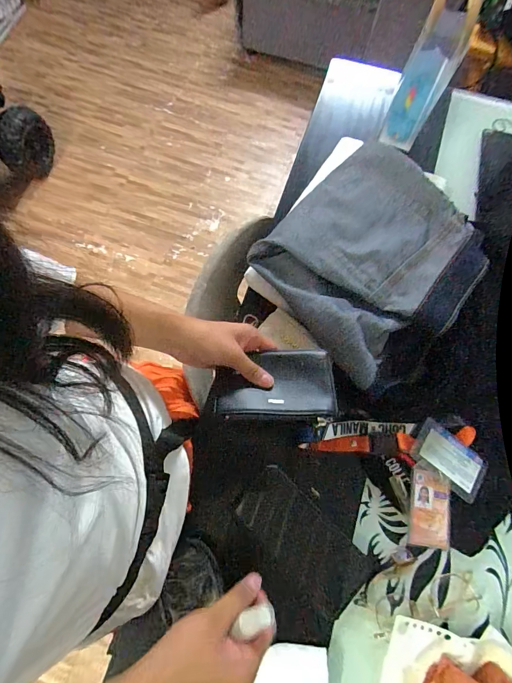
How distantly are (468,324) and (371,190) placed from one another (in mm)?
230

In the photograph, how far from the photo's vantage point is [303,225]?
49.4cm

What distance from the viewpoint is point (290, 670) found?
1.290 feet

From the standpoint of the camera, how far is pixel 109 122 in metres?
1.60

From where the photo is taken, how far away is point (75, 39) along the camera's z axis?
1.77 m

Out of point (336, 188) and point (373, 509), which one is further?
point (336, 188)

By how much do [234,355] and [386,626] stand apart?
0.37m

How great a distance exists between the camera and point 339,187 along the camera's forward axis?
513mm

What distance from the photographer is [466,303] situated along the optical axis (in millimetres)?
459

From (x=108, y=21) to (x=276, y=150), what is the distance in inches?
46.26

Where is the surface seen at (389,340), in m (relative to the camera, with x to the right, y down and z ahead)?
(0.171, -0.002, 0.457)

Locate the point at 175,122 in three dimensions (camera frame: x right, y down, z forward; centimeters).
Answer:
(-36.2, -98.1, 160.8)

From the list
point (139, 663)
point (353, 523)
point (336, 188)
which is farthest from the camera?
point (336, 188)

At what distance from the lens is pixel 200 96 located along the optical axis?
164.7 centimetres

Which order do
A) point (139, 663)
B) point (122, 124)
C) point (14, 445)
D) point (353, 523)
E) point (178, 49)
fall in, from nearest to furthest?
1. point (14, 445)
2. point (139, 663)
3. point (353, 523)
4. point (122, 124)
5. point (178, 49)

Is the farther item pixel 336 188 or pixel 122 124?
pixel 122 124

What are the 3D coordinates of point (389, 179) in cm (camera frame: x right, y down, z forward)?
(19.5, -23.6, 52.1)

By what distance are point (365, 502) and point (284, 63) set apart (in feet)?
6.43

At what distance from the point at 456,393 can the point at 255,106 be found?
1.66m

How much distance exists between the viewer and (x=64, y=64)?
1717mm

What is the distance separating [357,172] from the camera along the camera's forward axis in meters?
0.53

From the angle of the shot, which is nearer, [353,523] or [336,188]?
[353,523]

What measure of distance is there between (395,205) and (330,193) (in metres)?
0.10
